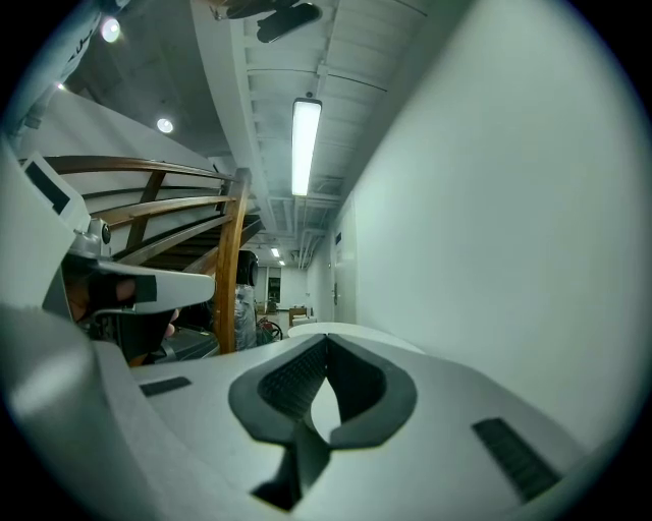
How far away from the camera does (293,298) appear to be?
4.500 metres

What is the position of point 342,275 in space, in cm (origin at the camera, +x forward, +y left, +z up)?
(191.4, -19.8, -17.2)

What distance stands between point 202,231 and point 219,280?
52.0 cm

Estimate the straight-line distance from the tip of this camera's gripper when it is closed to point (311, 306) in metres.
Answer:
4.869

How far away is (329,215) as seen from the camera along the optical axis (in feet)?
8.746

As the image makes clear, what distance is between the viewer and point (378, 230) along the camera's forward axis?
3.568ft

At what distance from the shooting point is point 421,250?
0.684m

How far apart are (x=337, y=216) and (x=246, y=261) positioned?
165.2cm

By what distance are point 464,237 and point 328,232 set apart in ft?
7.920

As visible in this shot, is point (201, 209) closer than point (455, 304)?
No

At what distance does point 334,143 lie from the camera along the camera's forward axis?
1374 mm

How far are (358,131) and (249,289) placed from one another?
2.145 meters

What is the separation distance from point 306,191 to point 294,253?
2.449 m

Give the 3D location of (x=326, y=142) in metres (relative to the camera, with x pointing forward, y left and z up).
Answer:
(1.364, 0.005, 1.227)

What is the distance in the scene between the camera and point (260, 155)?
57.02 inches

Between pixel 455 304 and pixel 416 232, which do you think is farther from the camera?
pixel 416 232

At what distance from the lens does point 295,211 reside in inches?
88.03

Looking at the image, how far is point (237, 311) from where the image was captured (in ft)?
5.030

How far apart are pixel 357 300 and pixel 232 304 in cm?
113.9

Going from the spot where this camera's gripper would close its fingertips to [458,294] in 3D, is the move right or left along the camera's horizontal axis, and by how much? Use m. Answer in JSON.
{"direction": "right", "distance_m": 0.506}

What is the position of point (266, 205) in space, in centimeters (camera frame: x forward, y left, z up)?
(217.4, 91.8, 85.9)

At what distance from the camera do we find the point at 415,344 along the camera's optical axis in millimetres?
667

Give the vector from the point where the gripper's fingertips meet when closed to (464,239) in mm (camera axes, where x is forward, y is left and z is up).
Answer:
(350, -512, 134)

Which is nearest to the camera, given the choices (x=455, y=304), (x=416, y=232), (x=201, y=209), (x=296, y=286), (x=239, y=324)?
(x=455, y=304)

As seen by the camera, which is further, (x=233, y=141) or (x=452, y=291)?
(x=233, y=141)

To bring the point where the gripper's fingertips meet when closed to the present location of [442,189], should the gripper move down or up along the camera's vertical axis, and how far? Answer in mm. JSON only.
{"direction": "up", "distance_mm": 360}

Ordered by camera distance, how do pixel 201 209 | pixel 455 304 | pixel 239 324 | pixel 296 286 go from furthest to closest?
pixel 296 286 → pixel 201 209 → pixel 239 324 → pixel 455 304
